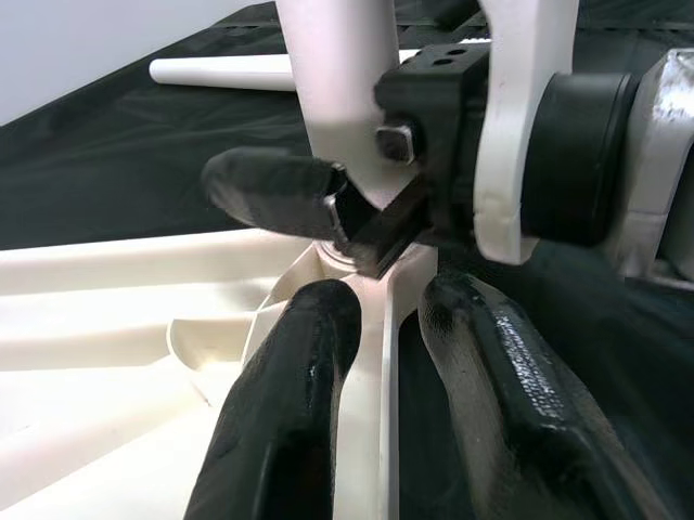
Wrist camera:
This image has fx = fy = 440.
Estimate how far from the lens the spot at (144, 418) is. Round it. 0.18 m
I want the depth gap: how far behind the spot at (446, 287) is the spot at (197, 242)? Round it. 0.13 m
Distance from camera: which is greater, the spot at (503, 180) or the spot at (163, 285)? the spot at (163, 285)
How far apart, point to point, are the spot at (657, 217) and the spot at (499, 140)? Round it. 0.04 m
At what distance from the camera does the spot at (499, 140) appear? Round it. 0.10 m
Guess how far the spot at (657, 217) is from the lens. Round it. 0.09 m
